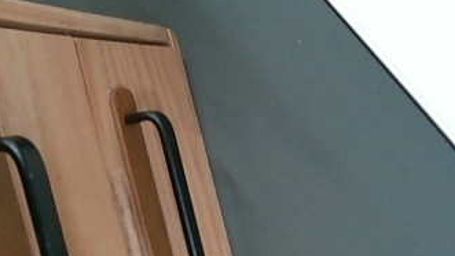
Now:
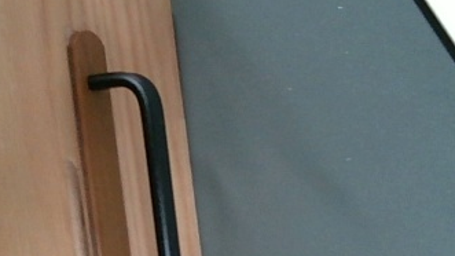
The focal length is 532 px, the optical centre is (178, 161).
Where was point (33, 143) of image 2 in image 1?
[91, 162]
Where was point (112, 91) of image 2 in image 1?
[141, 124]
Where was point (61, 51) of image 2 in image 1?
[105, 104]
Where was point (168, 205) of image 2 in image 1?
[182, 192]
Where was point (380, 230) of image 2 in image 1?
[351, 198]
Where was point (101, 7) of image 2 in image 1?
[126, 70]
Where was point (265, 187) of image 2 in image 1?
[266, 176]
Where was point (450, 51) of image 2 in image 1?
[379, 62]
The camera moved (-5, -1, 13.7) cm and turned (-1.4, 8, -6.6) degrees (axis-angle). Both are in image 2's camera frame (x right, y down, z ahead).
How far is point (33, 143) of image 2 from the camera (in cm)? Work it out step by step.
Same point in image 1: (91, 162)
Lens distortion: small
With the camera's turn undone = (91, 162) rotated by (1.4, -8, 6.6) degrees = (14, 134)
Disparity in x = 14 − 33 = -19 px
Pixels from centre = 14 − 178 = -164 px
Depth = (focal length × move right − pixels from centre × move ahead) / disparity = (532 × (-5) − (-164) × 13.7) / (-19) = (-2660 − (-2246.8)) / (-19) = -413.2 / (-19) = 21.7 cm
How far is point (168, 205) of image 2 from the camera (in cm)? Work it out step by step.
Same point in image 1: (182, 192)
Lens distortion: small
With the camera's turn undone = (182, 192) rotated by (1.4, -8, 6.6) degrees = (105, 175)
Disparity in x = 105 − 168 = -63 px
Pixels from centre = 105 − 178 = -73 px
Depth = (focal length × move right − pixels from centre × move ahead) / disparity = (532 × (-5) − (-73) × 13.7) / (-63) = (-2660 − (-1000.1)) / (-63) = -1659.9 / (-63) = 26.3 cm
